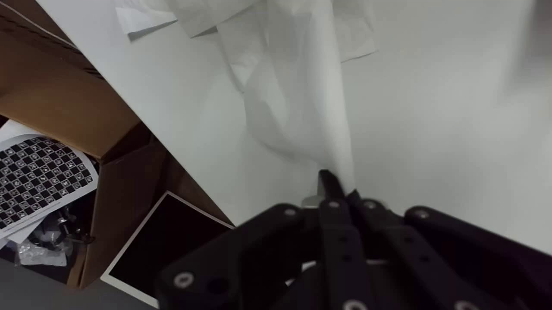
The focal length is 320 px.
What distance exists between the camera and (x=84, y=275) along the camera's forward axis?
37.76 inches

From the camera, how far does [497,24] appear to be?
0.980ft

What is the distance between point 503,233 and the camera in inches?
16.26

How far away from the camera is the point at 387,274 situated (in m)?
0.092

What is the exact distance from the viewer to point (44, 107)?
2.592ft

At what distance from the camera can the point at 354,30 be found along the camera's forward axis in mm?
318

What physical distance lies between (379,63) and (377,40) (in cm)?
2.3

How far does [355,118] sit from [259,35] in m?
0.140

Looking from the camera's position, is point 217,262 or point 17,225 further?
point 17,225

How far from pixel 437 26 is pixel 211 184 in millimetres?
325

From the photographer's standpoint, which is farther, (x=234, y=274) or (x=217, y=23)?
(x=217, y=23)

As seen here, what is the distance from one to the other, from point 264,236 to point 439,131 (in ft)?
1.047

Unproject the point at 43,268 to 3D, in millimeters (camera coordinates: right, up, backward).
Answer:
(-707, -339, -955)

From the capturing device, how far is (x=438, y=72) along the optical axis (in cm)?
32.6

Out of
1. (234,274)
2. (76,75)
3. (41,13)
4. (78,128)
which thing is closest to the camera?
(234,274)

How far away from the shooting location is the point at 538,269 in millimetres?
92

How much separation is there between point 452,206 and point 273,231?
1.221ft

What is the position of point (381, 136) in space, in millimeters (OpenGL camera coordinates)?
(121, 23, -370)

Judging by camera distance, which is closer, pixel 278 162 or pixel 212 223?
pixel 278 162

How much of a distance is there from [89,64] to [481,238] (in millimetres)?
1165

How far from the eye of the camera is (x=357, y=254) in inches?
3.55

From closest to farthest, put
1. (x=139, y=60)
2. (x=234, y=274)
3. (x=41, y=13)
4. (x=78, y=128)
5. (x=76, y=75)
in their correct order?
(x=234, y=274) < (x=139, y=60) < (x=78, y=128) < (x=76, y=75) < (x=41, y=13)

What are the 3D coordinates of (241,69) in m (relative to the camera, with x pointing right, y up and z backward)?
(-0.041, 0.097, -0.351)
